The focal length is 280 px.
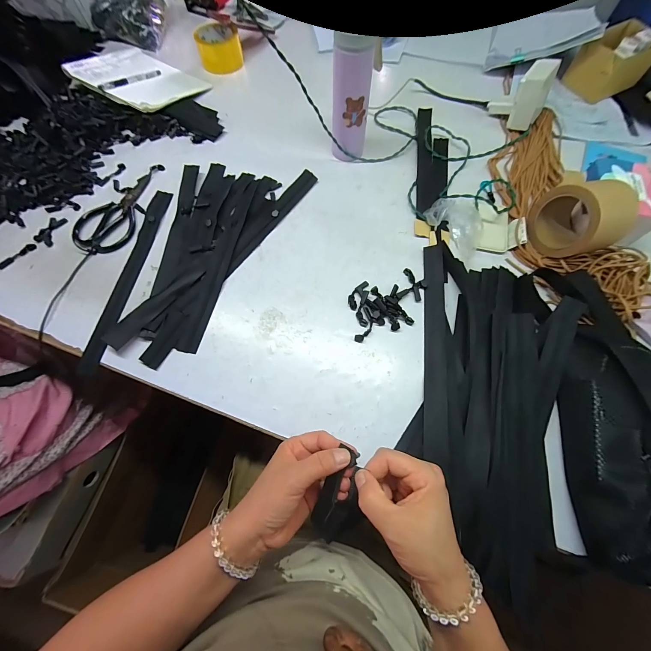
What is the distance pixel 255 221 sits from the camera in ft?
1.64

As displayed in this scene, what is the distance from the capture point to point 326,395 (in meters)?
0.40

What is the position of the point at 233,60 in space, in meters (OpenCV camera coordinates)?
(-0.227, -0.650, 0.689)

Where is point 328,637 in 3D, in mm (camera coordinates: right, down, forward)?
(2, 243, 219)

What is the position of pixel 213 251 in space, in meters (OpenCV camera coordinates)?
(-0.190, -0.125, 0.475)

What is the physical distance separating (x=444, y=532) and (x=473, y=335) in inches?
10.04

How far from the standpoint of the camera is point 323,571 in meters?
0.32

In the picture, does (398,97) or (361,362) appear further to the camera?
(398,97)

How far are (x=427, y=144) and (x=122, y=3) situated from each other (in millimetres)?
813

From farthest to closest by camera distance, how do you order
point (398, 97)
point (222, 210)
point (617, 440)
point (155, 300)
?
point (398, 97)
point (222, 210)
point (155, 300)
point (617, 440)

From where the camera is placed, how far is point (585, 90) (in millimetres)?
614

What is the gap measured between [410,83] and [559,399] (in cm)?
69.7

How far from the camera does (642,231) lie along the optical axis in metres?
0.44

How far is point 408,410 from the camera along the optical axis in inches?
15.31

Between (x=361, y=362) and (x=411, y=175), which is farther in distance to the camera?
(x=411, y=175)

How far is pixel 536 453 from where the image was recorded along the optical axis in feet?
1.19

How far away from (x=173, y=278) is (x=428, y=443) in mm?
457

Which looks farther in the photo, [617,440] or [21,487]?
[21,487]

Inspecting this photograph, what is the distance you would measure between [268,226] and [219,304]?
6.59 inches

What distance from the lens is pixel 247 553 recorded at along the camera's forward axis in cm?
25.3

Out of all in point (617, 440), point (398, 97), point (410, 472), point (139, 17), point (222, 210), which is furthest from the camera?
point (139, 17)

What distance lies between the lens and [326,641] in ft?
0.71

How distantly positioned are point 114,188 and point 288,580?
27.19 inches
